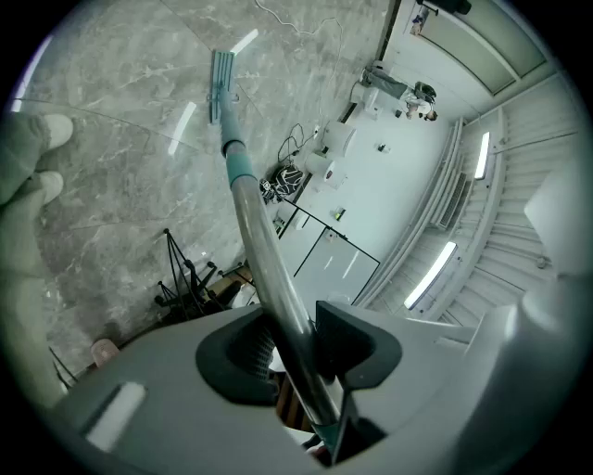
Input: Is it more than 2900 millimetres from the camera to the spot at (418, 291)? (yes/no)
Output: no
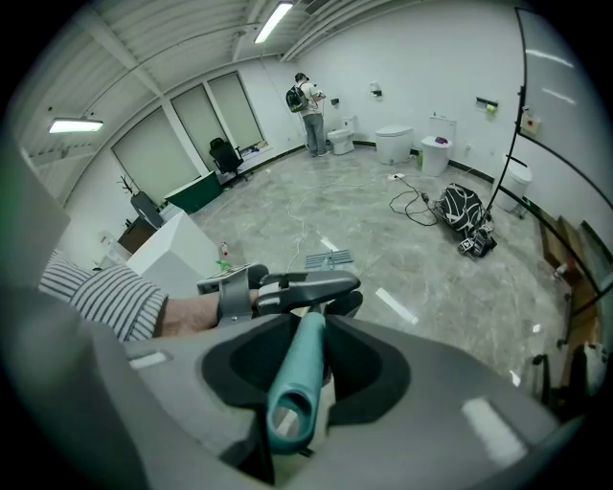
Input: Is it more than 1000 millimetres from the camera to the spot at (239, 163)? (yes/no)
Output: yes
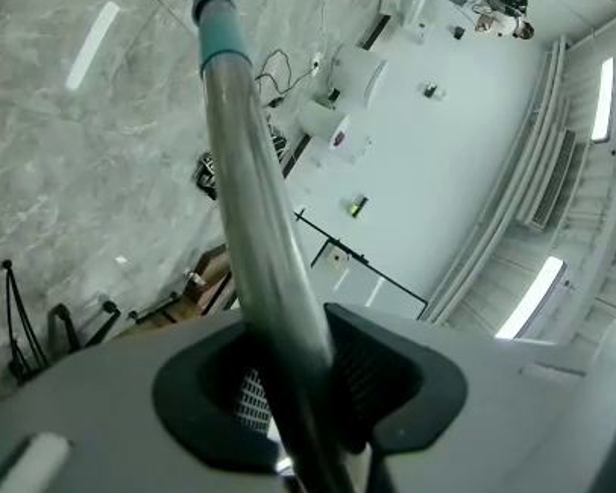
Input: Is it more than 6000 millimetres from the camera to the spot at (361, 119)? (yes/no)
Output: no
